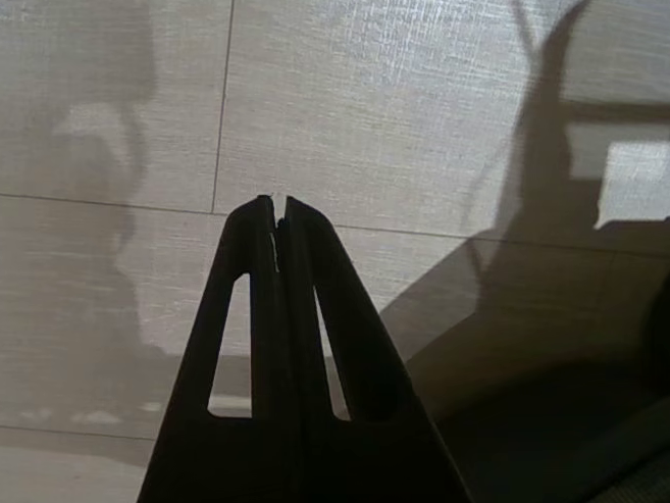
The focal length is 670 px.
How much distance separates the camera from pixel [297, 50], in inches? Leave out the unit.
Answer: 16.0
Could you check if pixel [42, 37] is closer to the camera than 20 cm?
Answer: no
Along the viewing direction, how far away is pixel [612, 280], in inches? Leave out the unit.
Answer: 19.9
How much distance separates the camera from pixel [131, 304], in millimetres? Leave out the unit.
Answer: 458
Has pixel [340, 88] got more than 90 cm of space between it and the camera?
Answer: no
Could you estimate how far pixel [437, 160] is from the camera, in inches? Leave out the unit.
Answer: 17.7
